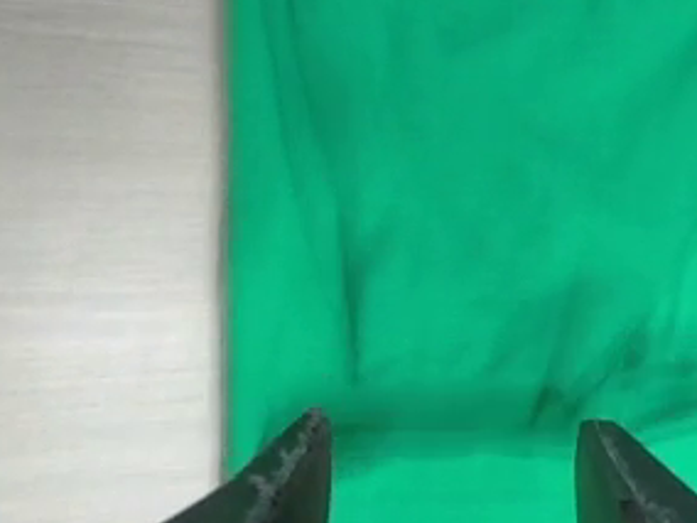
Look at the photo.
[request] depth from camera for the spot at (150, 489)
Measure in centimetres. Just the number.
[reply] 27.5
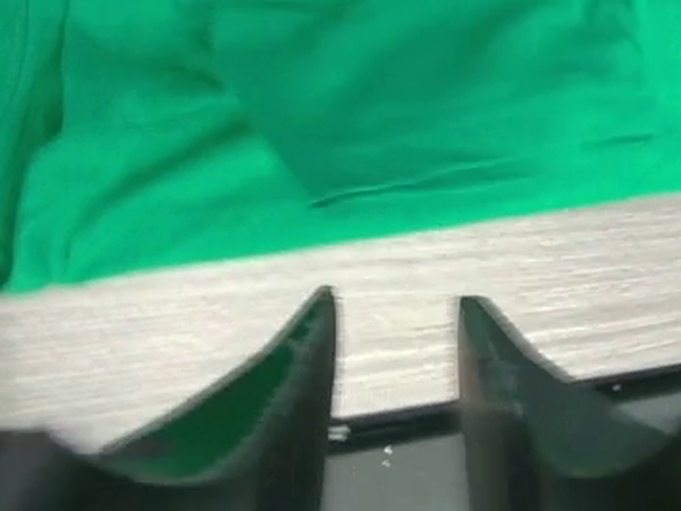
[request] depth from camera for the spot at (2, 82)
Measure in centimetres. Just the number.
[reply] 24.8
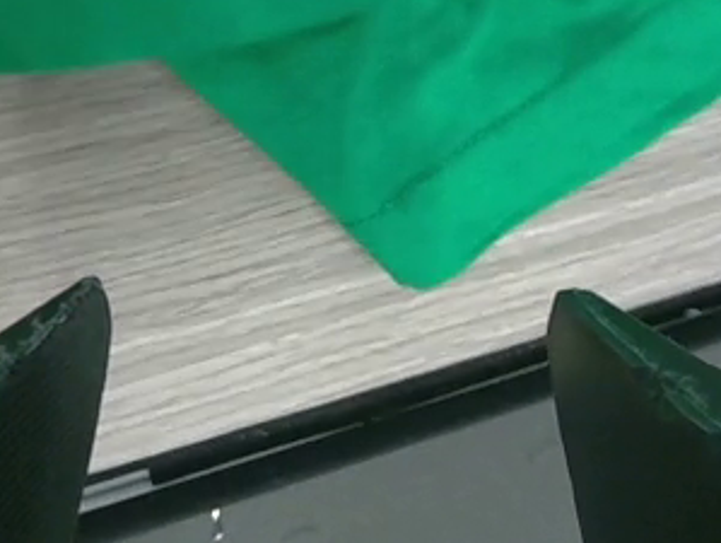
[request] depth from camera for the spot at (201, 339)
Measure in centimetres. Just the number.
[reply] 20.5
